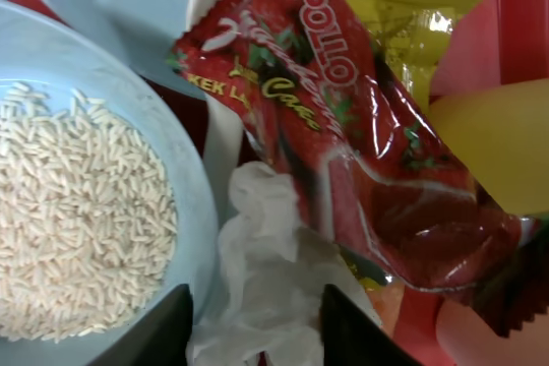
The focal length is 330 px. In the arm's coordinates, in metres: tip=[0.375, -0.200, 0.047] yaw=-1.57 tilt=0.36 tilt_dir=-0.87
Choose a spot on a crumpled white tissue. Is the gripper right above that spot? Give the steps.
Crumpled white tissue: pixel (269, 244)
Going straight down, the gripper lands at: (256, 300)
Offset right in the picture ≈ 0.002 m
Offset up in the picture ≈ 0.020 m
Picture right, in the arm's axes = (cos(yaw), sin(yaw)) = (cos(-1.57), sin(-1.57)) = (0.001, -1.000)
Picture up, in the arm's axes = (-sin(yaw), cos(yaw)) = (1.000, 0.001)
Move = offset right × picture right + offset up × picture up = 0.002 × (0.001, -1.000) + 0.020 × (1.000, 0.001) = (0.020, -0.002) m
Target = tip + move = (0.375, -0.200) + (0.020, -0.002) = (0.395, -0.202) m
Length of the move = √(0.020² + (-0.002)²) = 0.02010 m
Lined up (within 0.02 m)? 0.02010 ≥ 0.02, so no
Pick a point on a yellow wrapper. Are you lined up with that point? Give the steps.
Yellow wrapper: pixel (422, 32)
Going straight down, the gripper lands at: (256, 300)
Offset right in the picture ≈ 0.055 m
Offset up in the picture ≈ 0.079 m
Picture right, in the arm's axes = (cos(yaw), sin(yaw)) = (cos(-1.57), sin(-1.57)) = (0.001, -1.000)
Picture up, in the arm's axes = (-sin(yaw), cos(yaw)) = (1.000, 0.001)
Move = offset right × picture right + offset up × picture up = 0.055 × (0.001, -1.000) + 0.079 × (1.000, 0.001) = (0.079, -0.055) m
Target = tip + move = (0.375, -0.200) + (0.079, -0.055) = (0.454, -0.255) m
Length of the move = √(0.079² + (-0.055)²) = 0.096 m
Lined up (within 0.02 m)? 0.096 ≥ 0.02, so no
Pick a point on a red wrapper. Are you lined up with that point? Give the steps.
Red wrapper: pixel (361, 143)
Going straight down, the gripper lands at: (256, 300)
Offset right in the picture ≈ 0.020 m
Offset up in the picture ≈ 0.047 m
Picture right, in the arm's axes = (cos(yaw), sin(yaw)) = (cos(-1.57), sin(-1.57)) = (0.001, -1.000)
Picture up, in the arm's axes = (-sin(yaw), cos(yaw)) = (1.000, 0.001)
Move = offset right × picture right + offset up × picture up = 0.020 × (0.001, -1.000) + 0.047 × (1.000, 0.001) = (0.047, -0.020) m
Target = tip + move = (0.375, -0.200) + (0.047, -0.020) = (0.422, -0.220) m
Length of the move = √(0.047² + (-0.020)²) = 0.051 m
Lined up (within 0.02 m)? 0.051 ≥ 0.02, so no
